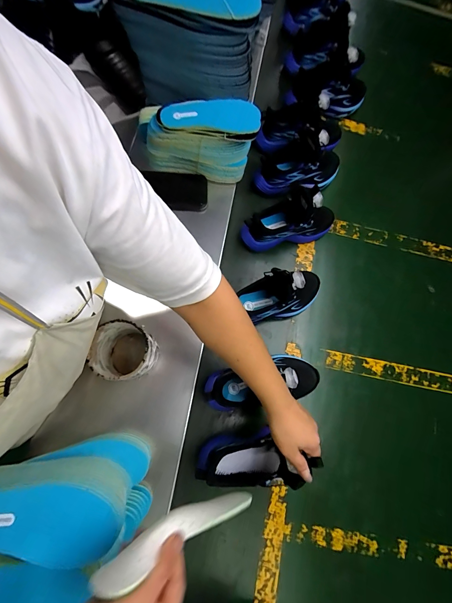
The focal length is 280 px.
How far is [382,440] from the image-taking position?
21.28 inches

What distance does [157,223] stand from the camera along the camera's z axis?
0.236 metres

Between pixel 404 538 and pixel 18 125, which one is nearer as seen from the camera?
pixel 18 125

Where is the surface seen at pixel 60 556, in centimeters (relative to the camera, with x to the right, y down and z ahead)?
(-16.7, 25.8, 28.8)

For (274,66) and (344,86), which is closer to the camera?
(344,86)

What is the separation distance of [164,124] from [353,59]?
0.454 meters

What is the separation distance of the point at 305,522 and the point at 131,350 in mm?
418

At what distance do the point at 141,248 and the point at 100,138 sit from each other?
0.253ft

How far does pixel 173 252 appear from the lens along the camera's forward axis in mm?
249

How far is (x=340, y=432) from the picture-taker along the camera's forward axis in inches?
20.92

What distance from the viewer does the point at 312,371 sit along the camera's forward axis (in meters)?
0.509

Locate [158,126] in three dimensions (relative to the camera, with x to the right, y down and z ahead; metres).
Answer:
(-0.120, -0.310, 0.506)

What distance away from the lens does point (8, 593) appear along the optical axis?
11.74 inches

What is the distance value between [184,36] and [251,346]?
555 mm

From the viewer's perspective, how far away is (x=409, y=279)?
0.623 meters

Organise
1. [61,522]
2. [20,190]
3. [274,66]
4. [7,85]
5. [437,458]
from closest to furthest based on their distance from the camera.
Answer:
[7,85], [20,190], [61,522], [437,458], [274,66]

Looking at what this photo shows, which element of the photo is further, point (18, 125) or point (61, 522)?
point (61, 522)

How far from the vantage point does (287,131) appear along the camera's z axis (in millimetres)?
622

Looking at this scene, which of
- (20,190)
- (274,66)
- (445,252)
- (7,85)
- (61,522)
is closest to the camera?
(7,85)

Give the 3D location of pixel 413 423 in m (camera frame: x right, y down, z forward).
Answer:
(0.369, 0.240, 0.554)

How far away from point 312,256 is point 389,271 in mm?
170

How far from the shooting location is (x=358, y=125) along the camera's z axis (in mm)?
726

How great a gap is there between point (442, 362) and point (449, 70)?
0.885 m
